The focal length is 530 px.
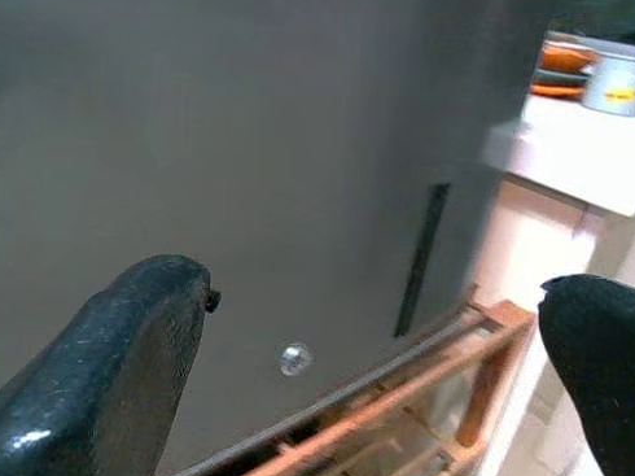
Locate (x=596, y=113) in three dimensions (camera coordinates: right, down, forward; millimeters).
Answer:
(401, -179, 728)

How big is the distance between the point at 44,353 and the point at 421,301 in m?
0.336

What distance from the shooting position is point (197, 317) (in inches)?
3.78

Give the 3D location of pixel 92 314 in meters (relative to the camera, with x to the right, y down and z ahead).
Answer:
(-0.030, 0.010, 0.071)

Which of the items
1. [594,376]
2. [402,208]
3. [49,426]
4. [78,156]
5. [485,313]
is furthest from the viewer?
[485,313]

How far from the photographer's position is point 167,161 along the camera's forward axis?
201 mm

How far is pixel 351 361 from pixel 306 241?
117 millimetres

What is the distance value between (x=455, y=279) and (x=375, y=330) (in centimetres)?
9.5

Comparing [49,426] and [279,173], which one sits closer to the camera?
[49,426]

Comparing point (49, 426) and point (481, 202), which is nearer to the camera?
point (49, 426)

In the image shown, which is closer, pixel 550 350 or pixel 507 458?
pixel 550 350

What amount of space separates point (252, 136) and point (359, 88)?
2.47 inches

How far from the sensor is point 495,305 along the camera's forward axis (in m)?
0.497

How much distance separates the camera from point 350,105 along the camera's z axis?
0.821 ft

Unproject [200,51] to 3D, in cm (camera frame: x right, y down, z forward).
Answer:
(-4.3, -6.8, 19.1)

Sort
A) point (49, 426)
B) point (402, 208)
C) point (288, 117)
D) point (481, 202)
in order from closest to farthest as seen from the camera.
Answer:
point (49, 426) < point (288, 117) < point (402, 208) < point (481, 202)

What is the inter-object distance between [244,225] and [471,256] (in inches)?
9.32

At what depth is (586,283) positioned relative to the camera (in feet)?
0.284

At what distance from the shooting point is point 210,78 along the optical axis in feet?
0.651

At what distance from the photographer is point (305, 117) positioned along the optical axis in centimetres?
23.5

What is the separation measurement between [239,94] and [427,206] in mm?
164

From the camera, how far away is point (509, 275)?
1.637 feet

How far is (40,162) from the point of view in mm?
172
